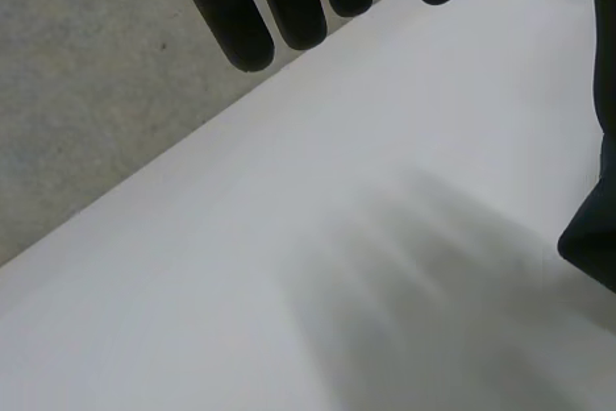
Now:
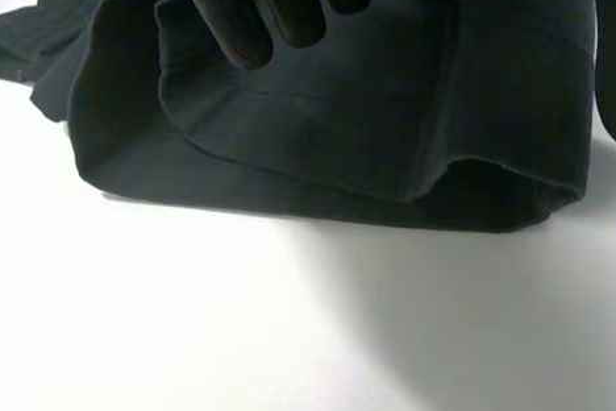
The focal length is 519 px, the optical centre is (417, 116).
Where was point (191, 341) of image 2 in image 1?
out of view
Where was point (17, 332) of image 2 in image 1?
out of view
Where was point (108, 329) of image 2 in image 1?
out of view
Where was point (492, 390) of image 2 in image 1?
out of view
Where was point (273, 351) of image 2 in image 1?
out of view
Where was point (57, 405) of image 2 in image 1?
out of view
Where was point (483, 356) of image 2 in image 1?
out of view
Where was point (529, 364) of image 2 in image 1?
out of view
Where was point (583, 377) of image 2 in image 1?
out of view
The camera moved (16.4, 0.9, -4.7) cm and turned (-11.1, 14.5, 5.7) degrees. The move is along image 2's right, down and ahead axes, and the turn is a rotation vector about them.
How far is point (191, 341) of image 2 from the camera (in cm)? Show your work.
Same point in image 1: out of view, so can't triangulate
Estimated depth ≈ 25.9 cm
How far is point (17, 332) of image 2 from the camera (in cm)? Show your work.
Same point in image 1: out of view, so can't triangulate
Estimated depth ≈ 28.3 cm
